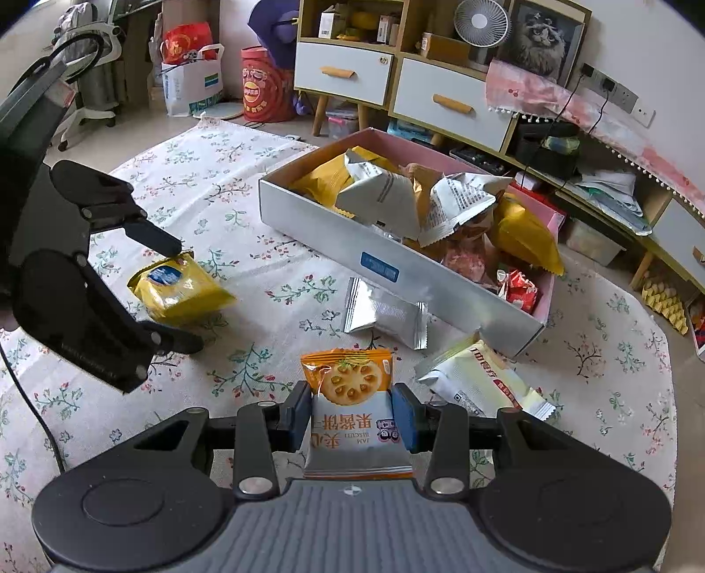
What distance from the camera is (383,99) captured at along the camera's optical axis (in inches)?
35.10

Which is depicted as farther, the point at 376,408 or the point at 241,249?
the point at 241,249

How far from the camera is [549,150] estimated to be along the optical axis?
730 millimetres

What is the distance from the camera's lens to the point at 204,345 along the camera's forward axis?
8.27 inches

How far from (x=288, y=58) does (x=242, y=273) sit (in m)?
1.179

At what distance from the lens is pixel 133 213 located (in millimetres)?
189

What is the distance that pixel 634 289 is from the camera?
0.848 metres

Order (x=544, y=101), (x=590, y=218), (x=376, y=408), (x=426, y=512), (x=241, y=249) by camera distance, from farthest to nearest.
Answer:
(x=590, y=218), (x=544, y=101), (x=241, y=249), (x=376, y=408), (x=426, y=512)

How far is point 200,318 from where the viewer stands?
22.4 centimetres

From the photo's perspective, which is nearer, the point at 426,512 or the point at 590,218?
the point at 426,512

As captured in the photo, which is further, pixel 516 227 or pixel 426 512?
pixel 516 227

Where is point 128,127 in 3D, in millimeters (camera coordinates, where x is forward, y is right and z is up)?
(1246, -1215, 997)

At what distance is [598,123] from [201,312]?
3.404ft

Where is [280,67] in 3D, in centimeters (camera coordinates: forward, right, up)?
(99.7, -28.7, 95.7)

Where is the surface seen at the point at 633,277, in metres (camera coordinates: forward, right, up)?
(0.848, 1.002, 0.122)

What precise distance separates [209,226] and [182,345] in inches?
5.95

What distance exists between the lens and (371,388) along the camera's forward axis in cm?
14.8

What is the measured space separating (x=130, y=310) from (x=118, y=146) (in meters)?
1.521

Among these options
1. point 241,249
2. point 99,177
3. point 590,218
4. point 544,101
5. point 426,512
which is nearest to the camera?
point 426,512

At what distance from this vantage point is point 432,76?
76.4cm

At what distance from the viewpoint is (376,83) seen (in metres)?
0.862

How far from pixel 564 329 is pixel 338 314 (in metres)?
0.209

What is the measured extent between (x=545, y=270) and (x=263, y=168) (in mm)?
332
